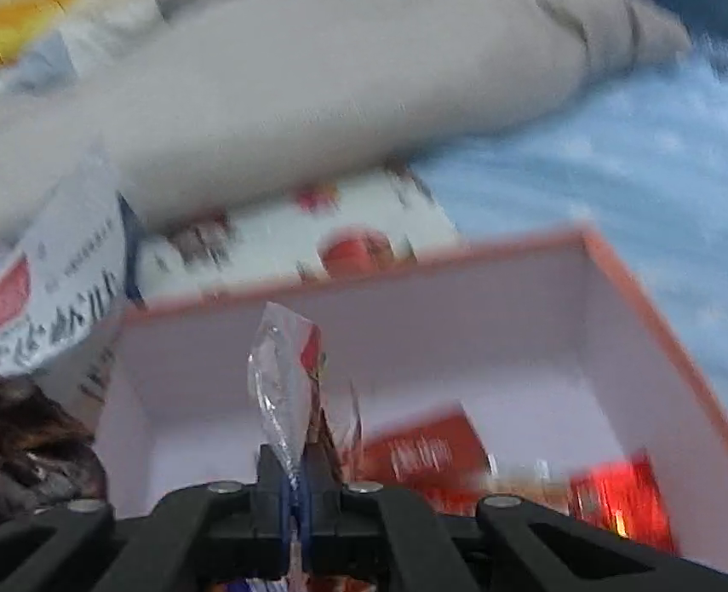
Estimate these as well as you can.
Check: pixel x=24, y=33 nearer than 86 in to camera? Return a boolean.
True

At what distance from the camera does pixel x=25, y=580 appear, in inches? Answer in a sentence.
The estimated depth of pixel x=25, y=580 from the camera is 2.4 in.

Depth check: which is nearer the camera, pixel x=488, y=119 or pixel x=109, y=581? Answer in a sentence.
Between pixel x=488, y=119 and pixel x=109, y=581, the one more in the foreground is pixel x=109, y=581.

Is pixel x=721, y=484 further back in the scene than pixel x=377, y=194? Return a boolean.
False

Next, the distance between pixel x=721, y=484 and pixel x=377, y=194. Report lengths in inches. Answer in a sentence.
The real-world distance between pixel x=721, y=484 and pixel x=377, y=194 is approximately 18.3 in.

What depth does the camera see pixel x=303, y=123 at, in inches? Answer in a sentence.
Seen from the camera, pixel x=303, y=123 lies at a depth of 25.6 in.

